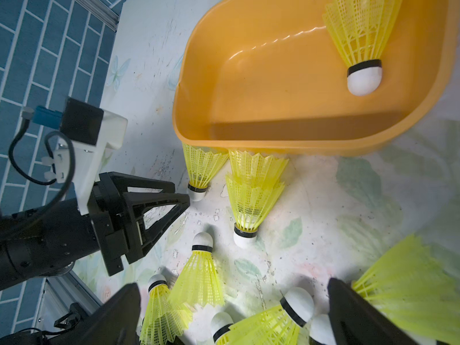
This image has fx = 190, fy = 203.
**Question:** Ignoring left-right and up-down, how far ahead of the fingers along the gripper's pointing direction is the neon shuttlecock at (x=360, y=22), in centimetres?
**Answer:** 13.6 centimetres.

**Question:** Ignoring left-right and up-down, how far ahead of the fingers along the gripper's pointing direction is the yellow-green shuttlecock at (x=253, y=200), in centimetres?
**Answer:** 9.8 centimetres.

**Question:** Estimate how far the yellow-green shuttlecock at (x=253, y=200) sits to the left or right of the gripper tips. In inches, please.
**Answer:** 0.9 inches to the right.

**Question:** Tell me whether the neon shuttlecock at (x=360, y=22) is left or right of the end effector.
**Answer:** Right.

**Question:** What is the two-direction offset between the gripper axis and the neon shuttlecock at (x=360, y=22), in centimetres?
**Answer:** 10.9 centimetres to the right, 12.4 centimetres up.

